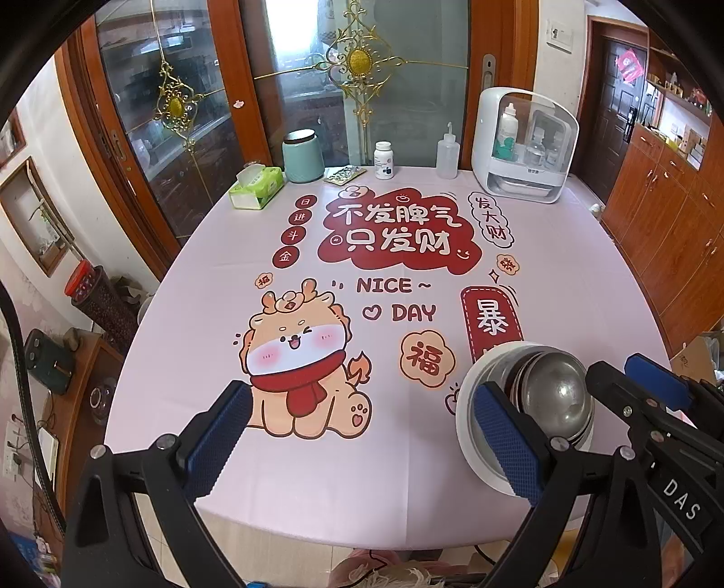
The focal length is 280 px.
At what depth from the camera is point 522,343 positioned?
370mm

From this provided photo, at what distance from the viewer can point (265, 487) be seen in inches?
11.43

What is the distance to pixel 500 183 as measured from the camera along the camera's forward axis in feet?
1.989

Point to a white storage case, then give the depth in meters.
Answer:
[522, 144], 0.530 meters

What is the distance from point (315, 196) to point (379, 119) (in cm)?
31.5

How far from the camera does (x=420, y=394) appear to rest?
1.179ft

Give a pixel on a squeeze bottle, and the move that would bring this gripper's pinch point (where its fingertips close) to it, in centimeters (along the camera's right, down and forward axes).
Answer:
(448, 156), offset (23.8, -44.1, 51.6)

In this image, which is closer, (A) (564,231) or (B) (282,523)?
(B) (282,523)

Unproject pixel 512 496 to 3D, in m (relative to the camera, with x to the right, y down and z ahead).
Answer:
(0.197, 0.244, 0.256)

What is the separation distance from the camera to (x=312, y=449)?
0.322 meters

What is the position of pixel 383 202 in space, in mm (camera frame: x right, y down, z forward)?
(55, -250, 634)

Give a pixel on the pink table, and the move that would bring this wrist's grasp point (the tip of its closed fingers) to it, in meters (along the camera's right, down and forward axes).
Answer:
[565, 271], offset (0.439, -0.111, 0.342)

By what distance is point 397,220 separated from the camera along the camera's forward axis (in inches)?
23.10

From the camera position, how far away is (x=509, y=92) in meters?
0.429

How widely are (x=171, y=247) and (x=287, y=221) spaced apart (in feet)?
3.130

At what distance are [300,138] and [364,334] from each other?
1.853 ft

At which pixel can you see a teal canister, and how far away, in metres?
(302, 156), 0.658 metres

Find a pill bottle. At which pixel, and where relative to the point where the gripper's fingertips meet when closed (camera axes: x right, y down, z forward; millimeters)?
[384, 159], offset (65, -420, 523)

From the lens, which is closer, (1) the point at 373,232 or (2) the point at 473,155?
(1) the point at 373,232

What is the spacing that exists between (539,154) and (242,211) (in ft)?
2.631

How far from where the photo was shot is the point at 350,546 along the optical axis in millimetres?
243

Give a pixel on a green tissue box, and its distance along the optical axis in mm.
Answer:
[256,187], 631 mm

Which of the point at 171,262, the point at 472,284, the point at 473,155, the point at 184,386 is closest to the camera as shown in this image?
the point at 184,386
